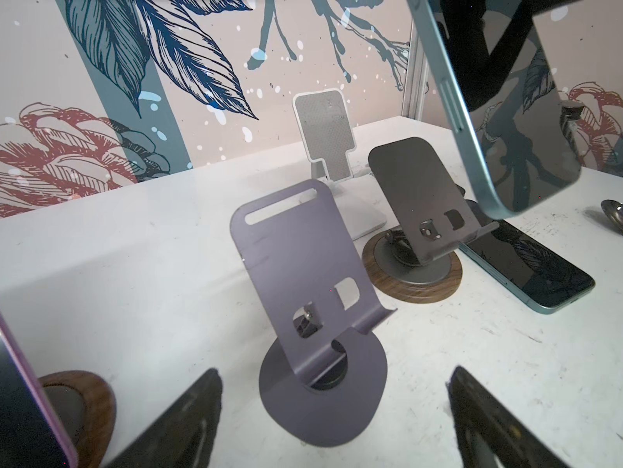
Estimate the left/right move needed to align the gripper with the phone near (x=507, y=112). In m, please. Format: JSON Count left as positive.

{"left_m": -0.064}

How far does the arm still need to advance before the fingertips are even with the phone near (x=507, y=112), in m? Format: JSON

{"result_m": 0.041}

